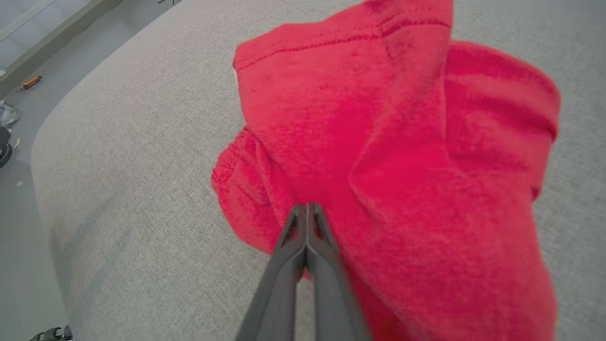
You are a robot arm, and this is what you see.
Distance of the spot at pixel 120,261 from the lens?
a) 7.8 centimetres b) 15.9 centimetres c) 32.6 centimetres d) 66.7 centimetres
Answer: b) 15.9 centimetres
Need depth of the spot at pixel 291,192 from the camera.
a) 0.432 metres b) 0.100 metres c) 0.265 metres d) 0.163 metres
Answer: b) 0.100 metres
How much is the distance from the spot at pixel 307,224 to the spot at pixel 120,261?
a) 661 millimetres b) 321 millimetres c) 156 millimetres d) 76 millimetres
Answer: c) 156 millimetres
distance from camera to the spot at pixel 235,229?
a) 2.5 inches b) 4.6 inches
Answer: b) 4.6 inches
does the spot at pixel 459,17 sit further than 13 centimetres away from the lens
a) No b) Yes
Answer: b) Yes
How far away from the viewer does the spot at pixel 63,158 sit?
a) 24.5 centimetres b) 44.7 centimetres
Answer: a) 24.5 centimetres
